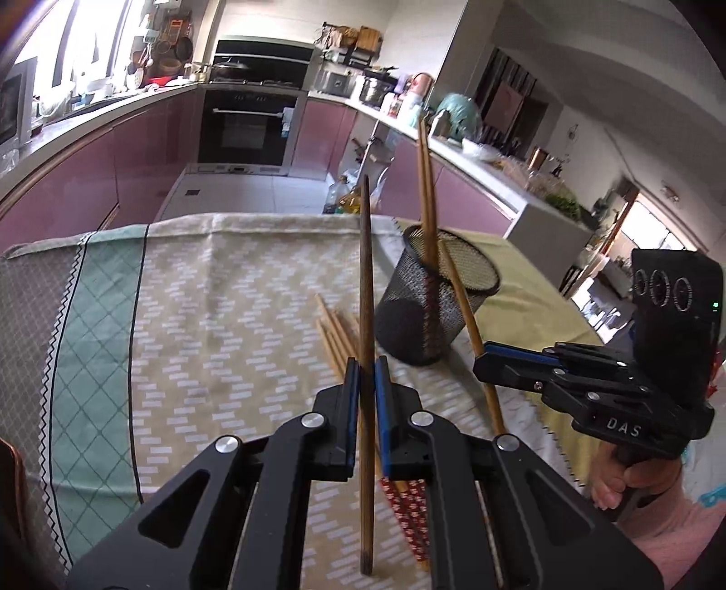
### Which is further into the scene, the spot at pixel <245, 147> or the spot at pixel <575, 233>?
The spot at pixel <245, 147>.

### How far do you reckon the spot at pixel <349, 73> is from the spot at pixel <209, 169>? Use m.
Roughly 1.61 m.

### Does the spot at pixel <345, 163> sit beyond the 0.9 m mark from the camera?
Yes.

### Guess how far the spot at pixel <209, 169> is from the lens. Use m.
Roughly 1.94 m.

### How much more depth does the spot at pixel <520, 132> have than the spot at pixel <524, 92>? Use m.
Roughly 0.51 m.

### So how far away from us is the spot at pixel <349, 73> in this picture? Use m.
Roughly 2.11 m.

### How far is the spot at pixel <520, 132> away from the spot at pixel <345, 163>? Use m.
Roughly 3.10 m.

